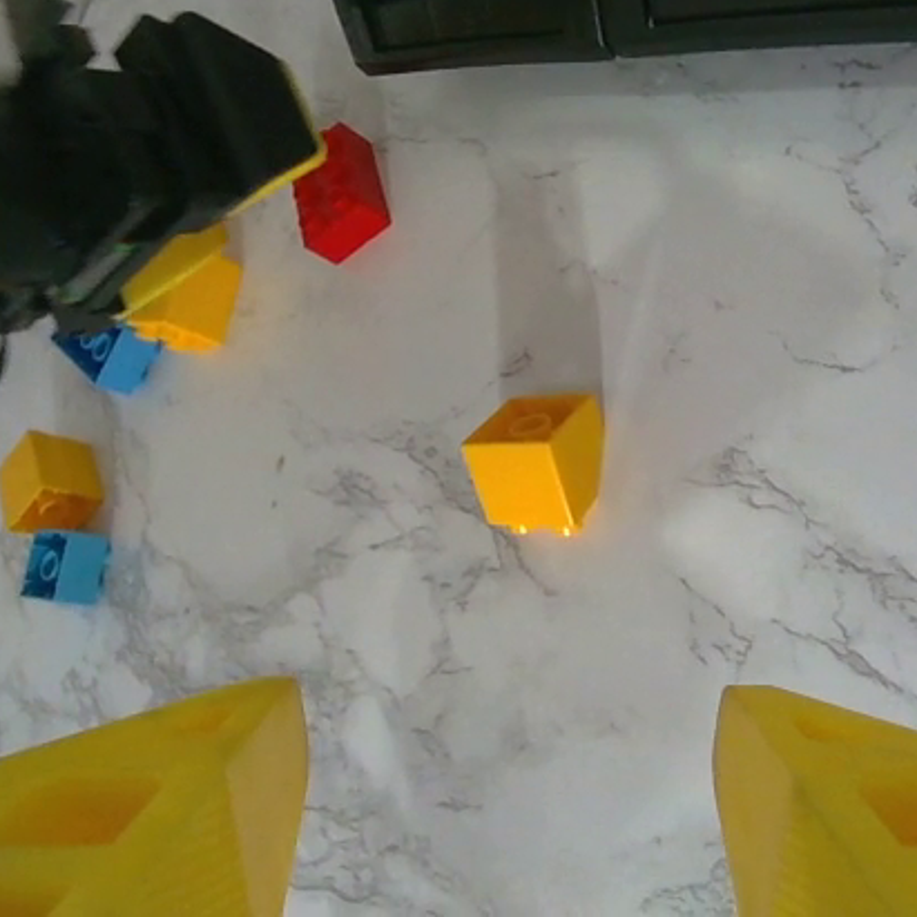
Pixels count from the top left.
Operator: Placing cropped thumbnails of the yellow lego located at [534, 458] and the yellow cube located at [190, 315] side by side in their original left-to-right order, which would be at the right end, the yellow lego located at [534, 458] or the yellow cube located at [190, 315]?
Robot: the yellow lego
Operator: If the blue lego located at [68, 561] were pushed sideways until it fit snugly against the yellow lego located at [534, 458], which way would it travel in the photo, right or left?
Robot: right
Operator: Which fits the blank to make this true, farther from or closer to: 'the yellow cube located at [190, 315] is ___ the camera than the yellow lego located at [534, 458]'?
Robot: farther from
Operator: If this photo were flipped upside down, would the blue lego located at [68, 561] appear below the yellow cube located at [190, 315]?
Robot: no
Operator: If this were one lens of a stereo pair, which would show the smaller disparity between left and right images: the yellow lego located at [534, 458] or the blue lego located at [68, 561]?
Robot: the blue lego
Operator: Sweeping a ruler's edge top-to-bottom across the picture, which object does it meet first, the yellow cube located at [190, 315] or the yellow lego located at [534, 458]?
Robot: the yellow cube
